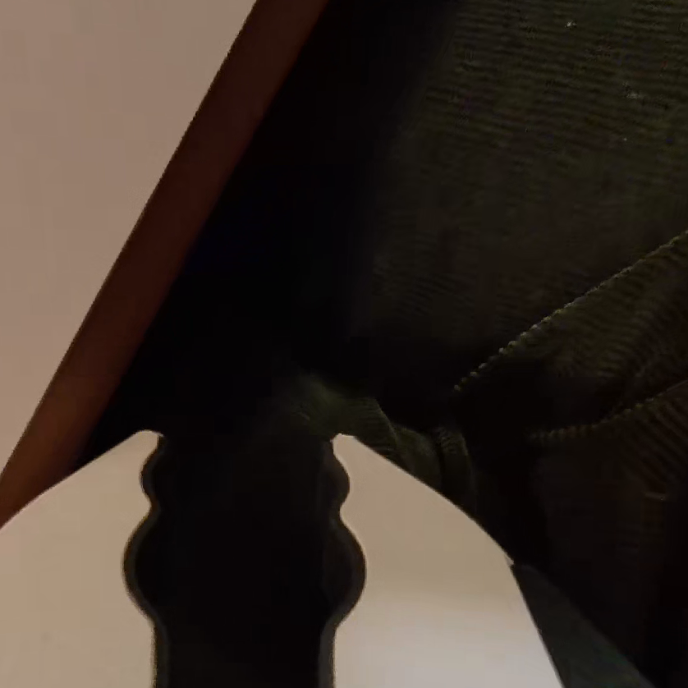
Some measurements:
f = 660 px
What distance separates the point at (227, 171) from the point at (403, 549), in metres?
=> 0.079 metres
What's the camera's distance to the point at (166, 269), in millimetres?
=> 127 millimetres
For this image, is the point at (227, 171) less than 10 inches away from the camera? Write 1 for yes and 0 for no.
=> 1
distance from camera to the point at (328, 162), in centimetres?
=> 21.4 centimetres
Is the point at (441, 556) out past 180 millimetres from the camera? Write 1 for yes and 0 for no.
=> 0
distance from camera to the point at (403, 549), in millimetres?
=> 94 millimetres
